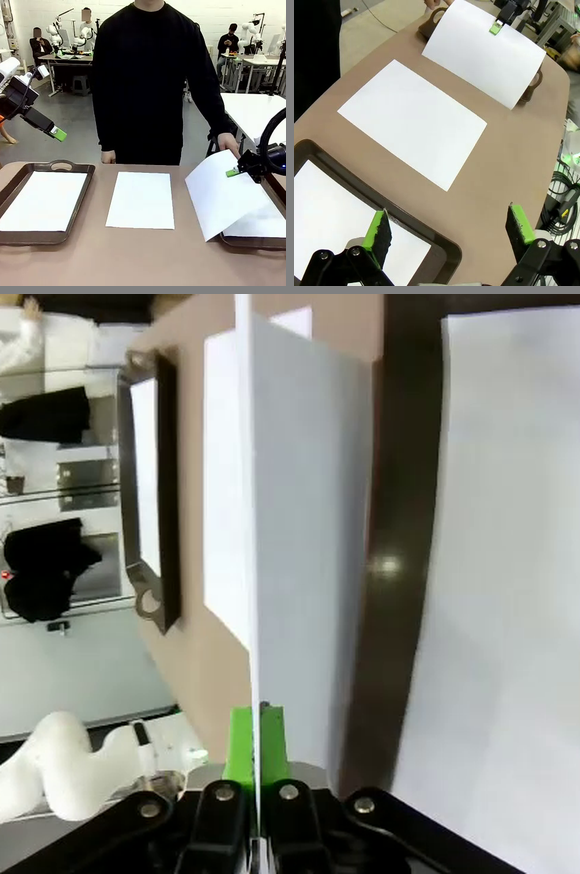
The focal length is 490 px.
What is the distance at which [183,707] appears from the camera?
29.50 inches

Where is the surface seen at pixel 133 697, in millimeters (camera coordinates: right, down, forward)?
(-1650, 1205, 4929)

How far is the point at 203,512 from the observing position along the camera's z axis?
53.8 cm

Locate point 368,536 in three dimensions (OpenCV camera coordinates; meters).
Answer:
(0.038, -0.022, 0.233)

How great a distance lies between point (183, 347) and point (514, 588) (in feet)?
1.630

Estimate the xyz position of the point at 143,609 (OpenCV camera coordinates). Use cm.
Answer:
(-24.3, 4.2, 79.4)

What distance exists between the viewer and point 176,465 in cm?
60.3

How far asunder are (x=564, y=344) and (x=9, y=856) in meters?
4.417

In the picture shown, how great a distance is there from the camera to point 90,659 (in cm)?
463.1

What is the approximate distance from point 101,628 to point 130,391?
425.3cm

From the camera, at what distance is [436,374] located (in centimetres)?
20.3

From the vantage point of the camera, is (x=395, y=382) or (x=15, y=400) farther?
(x=15, y=400)

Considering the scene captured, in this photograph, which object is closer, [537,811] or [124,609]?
[537,811]

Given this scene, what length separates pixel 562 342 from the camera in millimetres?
147

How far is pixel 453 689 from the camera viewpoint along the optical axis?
0.755 ft

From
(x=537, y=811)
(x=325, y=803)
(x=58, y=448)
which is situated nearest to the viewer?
(x=325, y=803)

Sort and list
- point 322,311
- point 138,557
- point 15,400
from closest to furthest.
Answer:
1. point 322,311
2. point 138,557
3. point 15,400

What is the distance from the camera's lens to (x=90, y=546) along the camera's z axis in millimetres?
4389

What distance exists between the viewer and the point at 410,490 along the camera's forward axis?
222 mm

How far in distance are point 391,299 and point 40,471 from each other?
4.197 meters

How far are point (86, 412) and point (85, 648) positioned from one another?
2295mm

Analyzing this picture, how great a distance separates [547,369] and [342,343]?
0.148 m

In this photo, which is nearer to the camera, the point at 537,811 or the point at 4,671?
the point at 537,811
